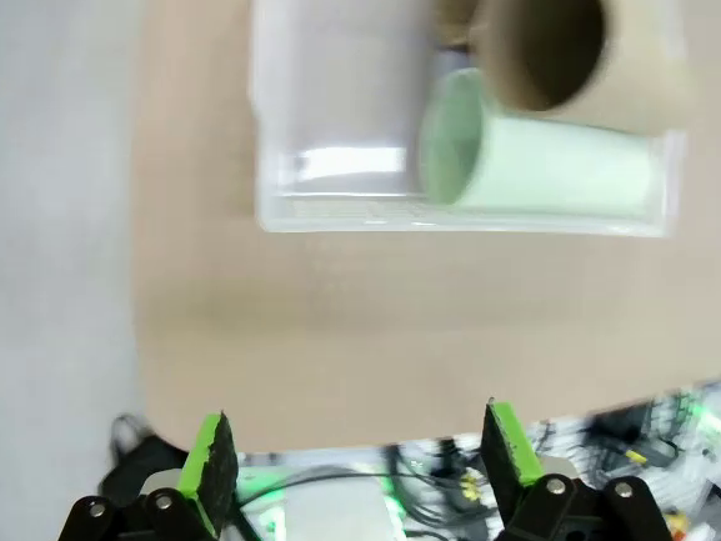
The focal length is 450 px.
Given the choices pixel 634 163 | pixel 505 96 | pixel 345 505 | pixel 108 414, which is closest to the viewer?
pixel 505 96

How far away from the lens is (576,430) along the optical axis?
0.590 meters

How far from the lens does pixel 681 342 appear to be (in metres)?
0.414

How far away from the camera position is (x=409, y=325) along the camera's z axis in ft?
1.122

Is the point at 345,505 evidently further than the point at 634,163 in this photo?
Yes

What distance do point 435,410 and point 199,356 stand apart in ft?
0.646

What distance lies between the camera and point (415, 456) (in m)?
0.516

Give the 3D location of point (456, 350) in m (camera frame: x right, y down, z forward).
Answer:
(0.078, 0.064, 0.355)

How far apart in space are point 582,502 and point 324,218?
0.713 feet

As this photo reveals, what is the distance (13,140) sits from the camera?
80.8 cm

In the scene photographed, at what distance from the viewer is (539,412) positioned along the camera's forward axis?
0.390m

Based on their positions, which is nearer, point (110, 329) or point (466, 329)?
point (466, 329)

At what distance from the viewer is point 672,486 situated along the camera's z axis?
0.718m

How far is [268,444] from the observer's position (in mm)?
344

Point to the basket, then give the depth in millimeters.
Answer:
(323, 165), 303 millimeters

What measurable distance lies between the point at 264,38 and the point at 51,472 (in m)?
1.315

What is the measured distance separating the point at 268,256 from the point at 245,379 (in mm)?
96

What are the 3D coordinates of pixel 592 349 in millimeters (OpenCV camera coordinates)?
(220, 73, 385)
